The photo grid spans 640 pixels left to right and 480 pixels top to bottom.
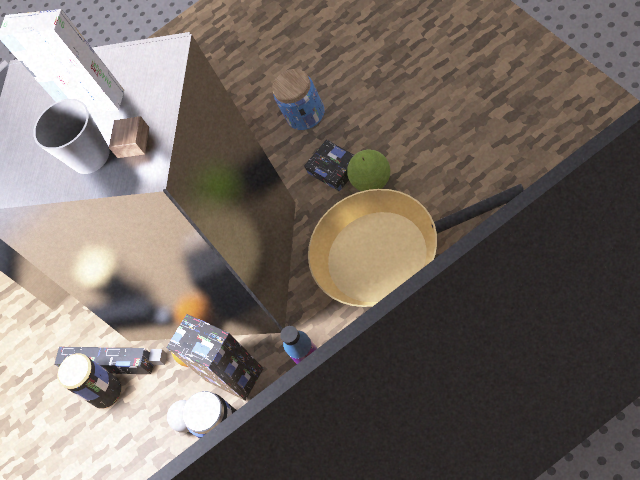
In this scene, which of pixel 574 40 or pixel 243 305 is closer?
pixel 243 305

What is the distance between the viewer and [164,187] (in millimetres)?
1225

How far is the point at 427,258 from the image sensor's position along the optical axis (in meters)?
1.62

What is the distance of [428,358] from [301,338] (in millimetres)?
300

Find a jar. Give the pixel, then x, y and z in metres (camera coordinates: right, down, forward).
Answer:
(298, 99), at (-0.042, -0.276, 1.769)

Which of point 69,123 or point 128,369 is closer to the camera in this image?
point 69,123

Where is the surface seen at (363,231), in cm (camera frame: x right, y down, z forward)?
(8.2, -1.6, 169.4)

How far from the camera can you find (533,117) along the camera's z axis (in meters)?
1.71

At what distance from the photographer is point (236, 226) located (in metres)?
1.46

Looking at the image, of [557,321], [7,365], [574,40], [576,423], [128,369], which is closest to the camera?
[557,321]

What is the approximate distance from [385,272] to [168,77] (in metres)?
0.55

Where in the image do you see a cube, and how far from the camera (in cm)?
[157,357], 167.2 cm

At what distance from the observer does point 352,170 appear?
1690 mm

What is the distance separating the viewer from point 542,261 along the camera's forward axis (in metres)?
1.26

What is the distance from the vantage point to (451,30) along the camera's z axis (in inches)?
73.46

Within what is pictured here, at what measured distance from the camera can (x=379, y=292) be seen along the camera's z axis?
1625 mm

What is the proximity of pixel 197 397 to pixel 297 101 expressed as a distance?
0.62 metres

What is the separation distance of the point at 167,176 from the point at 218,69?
826mm

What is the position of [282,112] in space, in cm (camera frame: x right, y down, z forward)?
(-7.6, -25.8, 182.3)
